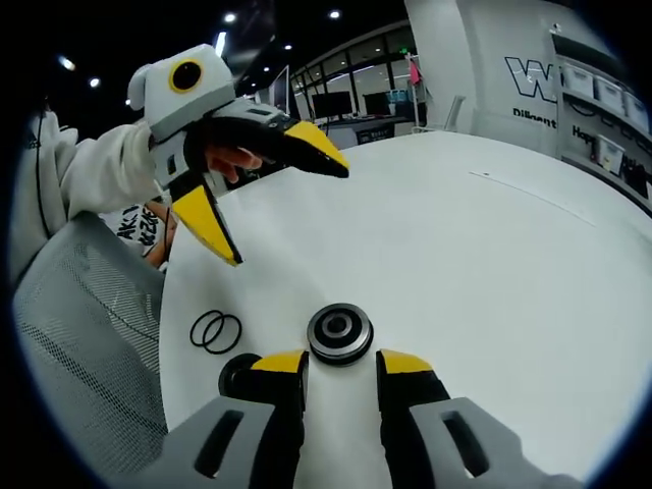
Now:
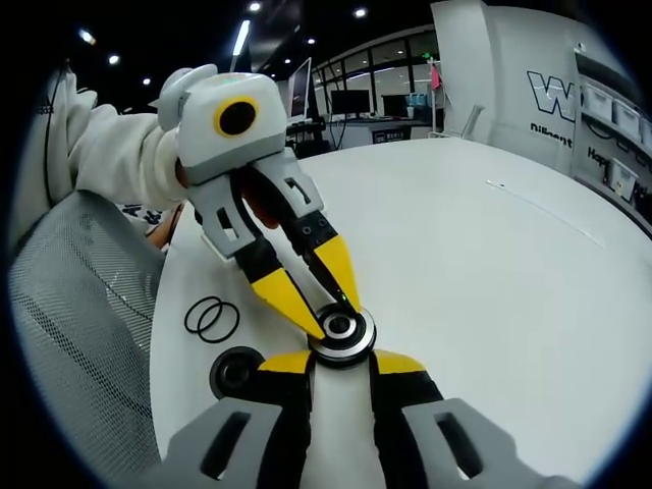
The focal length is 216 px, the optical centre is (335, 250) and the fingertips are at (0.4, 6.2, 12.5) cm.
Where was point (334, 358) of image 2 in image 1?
[332, 356]
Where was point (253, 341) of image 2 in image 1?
[256, 348]
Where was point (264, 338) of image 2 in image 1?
[266, 344]
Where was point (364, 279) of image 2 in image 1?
[360, 280]
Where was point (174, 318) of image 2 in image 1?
[179, 333]
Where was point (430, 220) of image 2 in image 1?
[416, 216]
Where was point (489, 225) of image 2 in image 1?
[476, 215]
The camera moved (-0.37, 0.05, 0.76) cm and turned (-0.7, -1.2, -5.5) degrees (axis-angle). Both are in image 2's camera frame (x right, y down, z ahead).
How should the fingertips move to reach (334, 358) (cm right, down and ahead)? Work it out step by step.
Match in image 1: (332, 356)
Lens distortion: small
Without the rotation = (332, 356) rotated by (0.7, 1.2, 5.5) degrees = (327, 352)
Shift in x = 327 - 334 = -7 px, too small to triangulate
Estimated depth ≈ 11.2 cm
Right of the camera ≈ -0.1 cm
Down from the camera ≈ 6.1 cm
Offset = (right, down, depth) - fingertips = (-0.1, 6.1, 11.2) - (0.4, 6.2, 12.5) = (-0.5, -0.1, -1.3) cm
Is that point where the fingertips would close? yes
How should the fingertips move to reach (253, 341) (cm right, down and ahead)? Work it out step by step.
Match in image 1: (256, 348)
Lens distortion: too large to triangulate
Estimated depth ≈ 14.1 cm
Right of the camera ≈ -6.1 cm
Down from the camera ≈ 6.7 cm
Offset = (right, down, depth) - fingertips = (-6.1, 6.7, 14.1) - (0.4, 6.2, 12.5) = (-6.5, 0.5, 1.6) cm
Is that point where the fingertips would close? no
